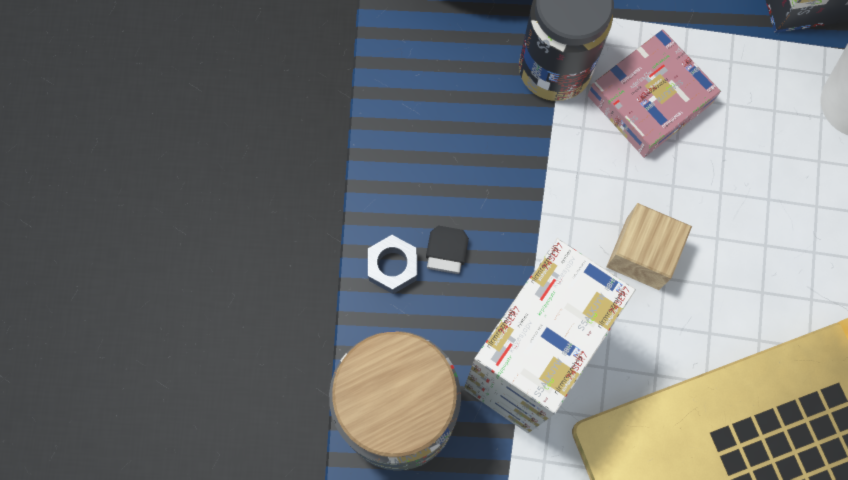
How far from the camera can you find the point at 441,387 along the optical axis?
0.685 m

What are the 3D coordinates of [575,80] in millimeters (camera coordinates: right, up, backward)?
(123, 129, -843)

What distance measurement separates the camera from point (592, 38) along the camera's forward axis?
0.777 metres

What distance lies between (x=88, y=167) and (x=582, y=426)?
0.966 meters

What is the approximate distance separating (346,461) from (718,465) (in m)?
0.286

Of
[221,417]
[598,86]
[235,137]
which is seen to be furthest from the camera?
[235,137]

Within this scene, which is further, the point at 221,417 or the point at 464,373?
the point at 221,417

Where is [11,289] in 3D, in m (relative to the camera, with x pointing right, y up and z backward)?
(-0.580, -0.070, -1.466)

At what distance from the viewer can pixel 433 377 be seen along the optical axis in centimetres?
68.7

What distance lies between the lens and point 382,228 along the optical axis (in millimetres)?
859

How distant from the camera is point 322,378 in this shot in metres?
1.436

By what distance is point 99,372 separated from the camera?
4.713 feet

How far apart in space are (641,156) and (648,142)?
0.028m

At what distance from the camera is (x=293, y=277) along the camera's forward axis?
1472mm

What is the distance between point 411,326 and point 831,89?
39.5cm

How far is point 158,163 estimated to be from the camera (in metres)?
1.514

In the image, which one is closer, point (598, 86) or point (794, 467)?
point (794, 467)
